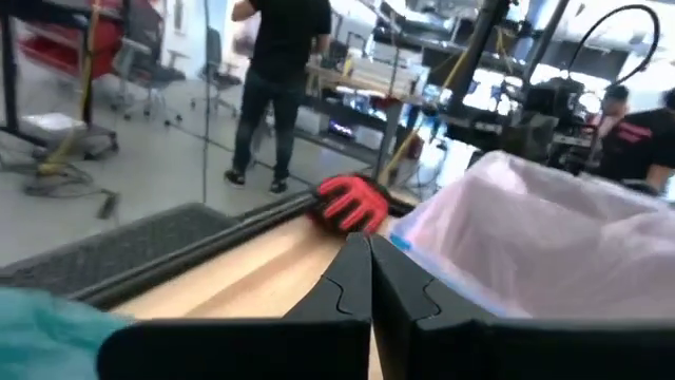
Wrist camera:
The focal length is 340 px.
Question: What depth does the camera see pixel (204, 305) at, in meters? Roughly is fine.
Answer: That's 0.38 meters.

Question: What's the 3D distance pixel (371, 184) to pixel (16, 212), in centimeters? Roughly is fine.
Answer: It's about 207 centimeters.

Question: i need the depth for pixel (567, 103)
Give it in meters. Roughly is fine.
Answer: Depth: 0.55 meters.

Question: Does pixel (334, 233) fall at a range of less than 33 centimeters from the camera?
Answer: No.

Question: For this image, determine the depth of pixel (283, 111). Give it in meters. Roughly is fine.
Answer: Depth: 2.68 meters.

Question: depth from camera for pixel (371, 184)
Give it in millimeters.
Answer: Approximately 743 millimeters.

